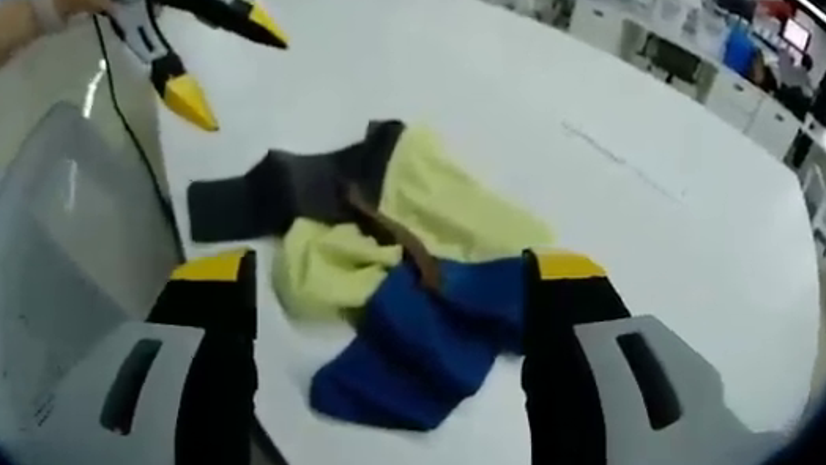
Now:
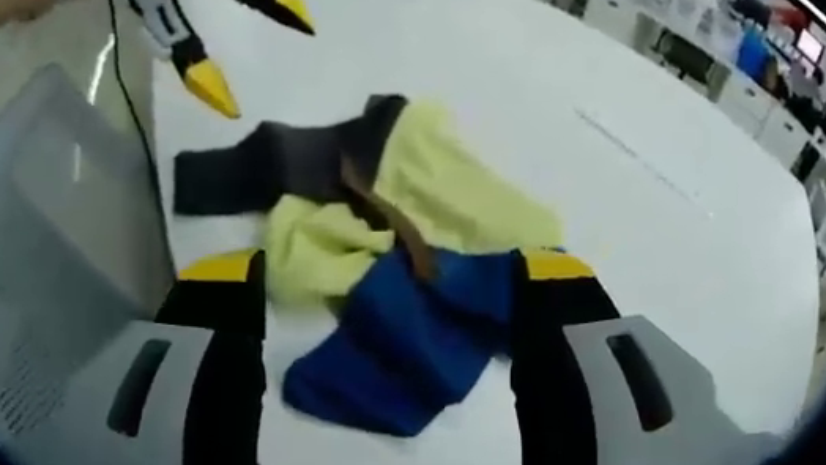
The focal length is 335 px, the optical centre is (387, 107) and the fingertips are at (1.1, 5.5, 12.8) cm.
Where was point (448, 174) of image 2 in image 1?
[445, 191]
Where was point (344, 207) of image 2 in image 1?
[353, 226]
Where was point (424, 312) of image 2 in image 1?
[436, 318]
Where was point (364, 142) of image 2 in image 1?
[367, 166]
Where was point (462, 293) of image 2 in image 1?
[471, 299]
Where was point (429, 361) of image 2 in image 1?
[443, 363]
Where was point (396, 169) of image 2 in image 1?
[397, 189]
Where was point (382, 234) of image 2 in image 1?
[390, 249]
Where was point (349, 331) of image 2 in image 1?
[367, 339]
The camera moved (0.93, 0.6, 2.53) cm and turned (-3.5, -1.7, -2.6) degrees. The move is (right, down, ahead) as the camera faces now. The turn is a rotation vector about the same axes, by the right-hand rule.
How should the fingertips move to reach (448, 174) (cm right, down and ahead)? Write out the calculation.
Same point in image 1: (445, 191)
Lens distortion: small
Without the rotation = (445, 191) rotated by (3.5, 1.7, 2.6) degrees = (451, 173)
Parallax in x = 451 − 448 = 3 px, too small to triangulate
Depth by eye ≈ 31.5 cm
Right of the camera ≈ 5.9 cm
Down from the camera ≈ 6.5 cm
Offset = (right, down, depth) − fingertips = (5.9, 6.5, 31.5) − (1.1, 5.5, 12.8) = (4.8, 1.0, 18.7) cm
Between the fingers? no
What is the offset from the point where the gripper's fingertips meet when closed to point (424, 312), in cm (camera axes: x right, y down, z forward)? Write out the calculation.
Same point in image 1: (436, 318)
Lens distortion: too large to triangulate
Depth by eye ≈ 19.7 cm
Right of the camera ≈ 2.5 cm
Down from the camera ≈ 14.1 cm
Offset = (right, down, depth) − fingertips = (2.5, 14.1, 19.7) − (1.1, 5.5, 12.8) = (1.4, 8.6, 6.9) cm
Between the fingers? no
